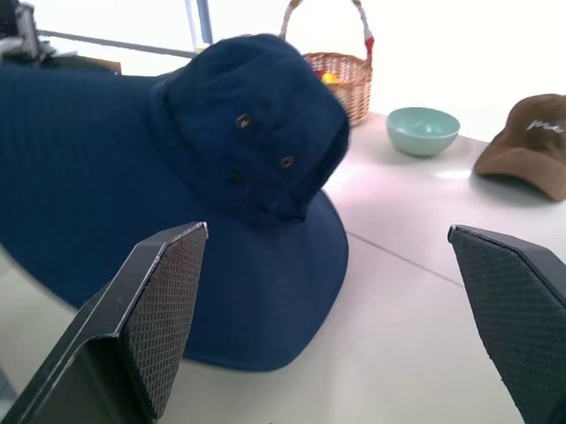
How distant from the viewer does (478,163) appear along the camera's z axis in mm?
557

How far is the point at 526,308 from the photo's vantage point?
0.07 m

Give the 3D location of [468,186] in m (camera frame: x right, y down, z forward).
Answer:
(0.296, -0.040, 0.539)

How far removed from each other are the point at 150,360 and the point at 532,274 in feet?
0.25

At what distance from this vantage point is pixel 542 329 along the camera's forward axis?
0.218 ft

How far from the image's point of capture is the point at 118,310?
60mm

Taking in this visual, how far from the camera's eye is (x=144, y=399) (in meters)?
0.07

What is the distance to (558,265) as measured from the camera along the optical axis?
0.231 ft

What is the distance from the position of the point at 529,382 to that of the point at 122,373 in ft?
0.26

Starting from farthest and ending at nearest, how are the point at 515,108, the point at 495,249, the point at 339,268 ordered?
the point at 515,108 > the point at 339,268 > the point at 495,249

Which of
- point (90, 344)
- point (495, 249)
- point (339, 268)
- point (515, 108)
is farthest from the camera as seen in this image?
point (515, 108)

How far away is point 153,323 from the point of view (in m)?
0.07

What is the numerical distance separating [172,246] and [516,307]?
0.250 feet

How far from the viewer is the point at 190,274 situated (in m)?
0.09

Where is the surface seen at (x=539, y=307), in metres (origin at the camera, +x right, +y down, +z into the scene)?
(0.051, 0.019, 0.067)

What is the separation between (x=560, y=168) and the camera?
0.49 meters

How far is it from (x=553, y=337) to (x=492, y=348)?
0.072 ft

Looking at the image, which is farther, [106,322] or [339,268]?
[339,268]

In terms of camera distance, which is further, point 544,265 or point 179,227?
point 179,227

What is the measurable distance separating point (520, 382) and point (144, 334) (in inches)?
3.07

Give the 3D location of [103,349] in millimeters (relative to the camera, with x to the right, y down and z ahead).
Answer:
(-29, 23, 57)

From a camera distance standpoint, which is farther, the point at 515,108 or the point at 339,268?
the point at 515,108

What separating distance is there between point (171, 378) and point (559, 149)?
619 millimetres
